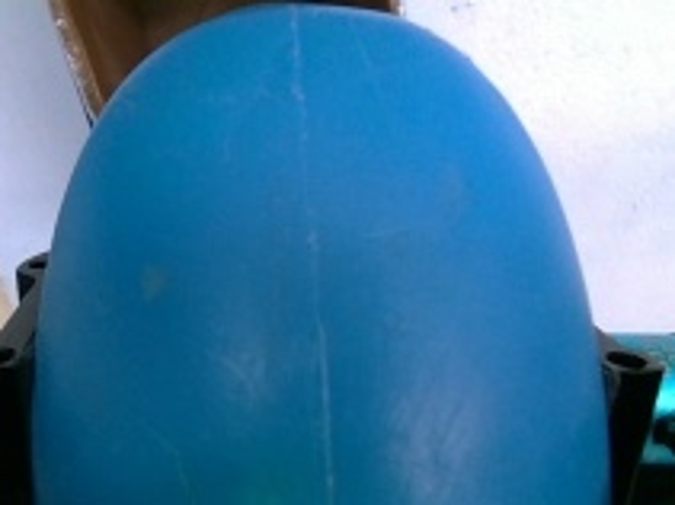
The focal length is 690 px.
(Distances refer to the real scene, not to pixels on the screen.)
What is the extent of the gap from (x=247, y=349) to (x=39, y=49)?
345 millimetres

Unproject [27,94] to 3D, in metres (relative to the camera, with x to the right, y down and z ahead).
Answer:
(-0.169, -0.087, 0.358)

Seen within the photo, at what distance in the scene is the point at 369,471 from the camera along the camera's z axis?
6.2cm

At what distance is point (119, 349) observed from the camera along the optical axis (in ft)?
0.217

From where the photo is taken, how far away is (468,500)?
0.212 feet

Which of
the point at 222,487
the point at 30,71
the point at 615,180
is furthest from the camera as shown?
the point at 615,180

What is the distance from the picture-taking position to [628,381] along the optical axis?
89 millimetres

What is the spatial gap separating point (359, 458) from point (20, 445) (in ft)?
0.140

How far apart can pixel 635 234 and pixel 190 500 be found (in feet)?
1.356

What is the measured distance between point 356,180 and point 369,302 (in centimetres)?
1.3

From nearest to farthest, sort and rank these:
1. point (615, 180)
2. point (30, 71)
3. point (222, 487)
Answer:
1. point (222, 487)
2. point (30, 71)
3. point (615, 180)

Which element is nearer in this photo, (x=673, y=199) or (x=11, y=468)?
(x=11, y=468)

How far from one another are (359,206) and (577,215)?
0.376 meters

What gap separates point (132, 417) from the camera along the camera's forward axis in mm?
64

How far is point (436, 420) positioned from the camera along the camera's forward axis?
0.066m

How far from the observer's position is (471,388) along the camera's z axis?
0.068 metres

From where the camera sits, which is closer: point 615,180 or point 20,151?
point 20,151

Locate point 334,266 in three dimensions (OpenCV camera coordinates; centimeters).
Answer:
(-0.1, 0.1, 6.8)

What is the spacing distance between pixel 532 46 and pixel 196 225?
0.353 metres

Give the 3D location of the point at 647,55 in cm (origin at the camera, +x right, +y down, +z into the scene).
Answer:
(15.8, -10.2, 39.8)

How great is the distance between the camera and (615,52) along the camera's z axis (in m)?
0.395

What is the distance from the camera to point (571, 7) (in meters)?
0.384
